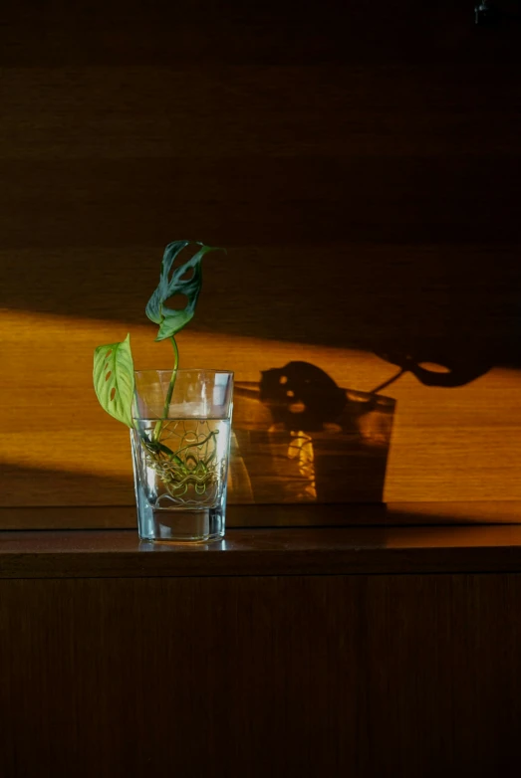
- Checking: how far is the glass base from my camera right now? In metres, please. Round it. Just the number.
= 0.88
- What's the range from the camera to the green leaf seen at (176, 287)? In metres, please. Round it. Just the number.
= 0.90
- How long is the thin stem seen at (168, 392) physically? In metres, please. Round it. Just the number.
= 0.08
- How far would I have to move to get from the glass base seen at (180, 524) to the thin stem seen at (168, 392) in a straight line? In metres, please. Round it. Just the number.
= 0.10
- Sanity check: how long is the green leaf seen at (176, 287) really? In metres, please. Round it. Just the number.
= 0.08
